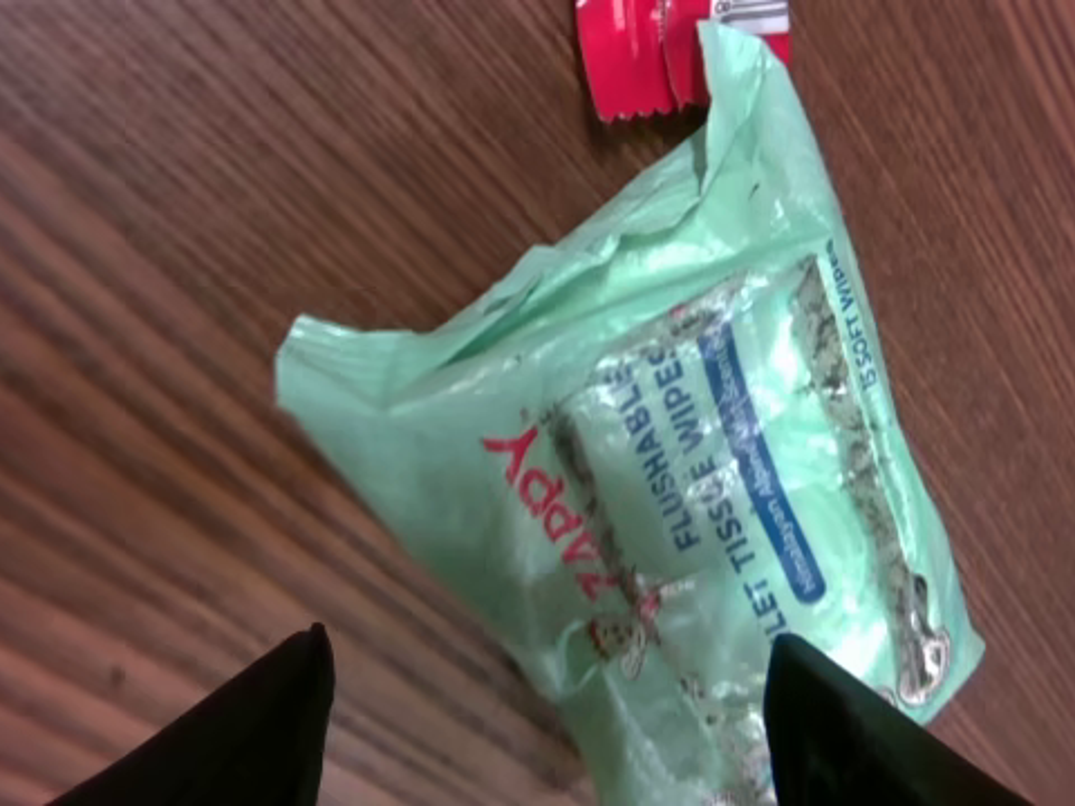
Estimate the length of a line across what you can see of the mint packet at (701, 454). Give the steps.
Real size: about 6.7 cm
Endpoints: (479, 616), (874, 329)
Size in the image = sqrt((874 - 479)^2 + (616 - 329)^2) = 488 px
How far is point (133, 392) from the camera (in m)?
0.097
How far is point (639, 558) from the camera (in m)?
0.096
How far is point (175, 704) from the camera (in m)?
0.110
